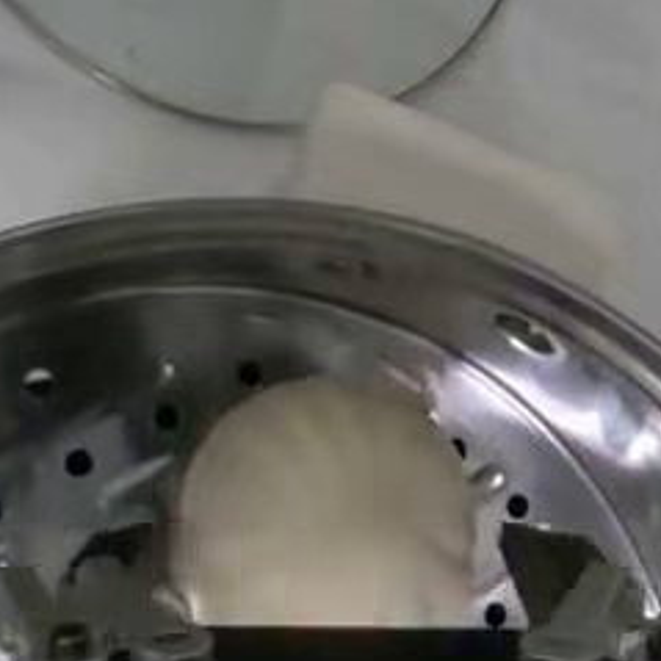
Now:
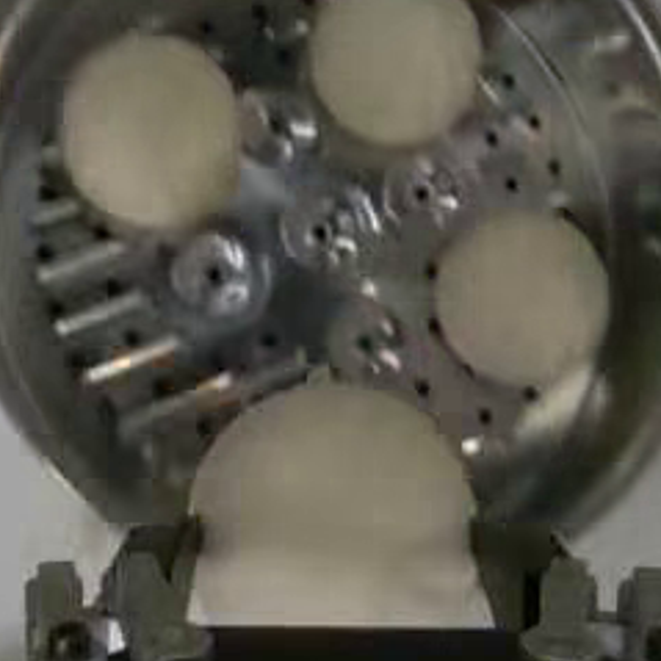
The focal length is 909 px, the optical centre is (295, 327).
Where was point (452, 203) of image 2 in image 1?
out of view
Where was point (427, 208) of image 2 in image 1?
out of view
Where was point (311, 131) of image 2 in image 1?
out of view
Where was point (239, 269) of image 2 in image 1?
out of view
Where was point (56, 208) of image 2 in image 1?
out of view
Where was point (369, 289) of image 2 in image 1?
out of view
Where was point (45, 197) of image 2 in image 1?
out of view
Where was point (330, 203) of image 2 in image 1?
out of view
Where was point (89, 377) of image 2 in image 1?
out of view
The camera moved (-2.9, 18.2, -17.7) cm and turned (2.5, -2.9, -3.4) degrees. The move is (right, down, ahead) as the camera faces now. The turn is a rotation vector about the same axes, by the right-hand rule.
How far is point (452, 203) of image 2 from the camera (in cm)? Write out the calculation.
Match in image 1: out of view, so can't triangulate
Depth ≈ 41.2 cm
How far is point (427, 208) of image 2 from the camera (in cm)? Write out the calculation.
Match in image 1: out of view, so can't triangulate
Depth ≈ 41.0 cm
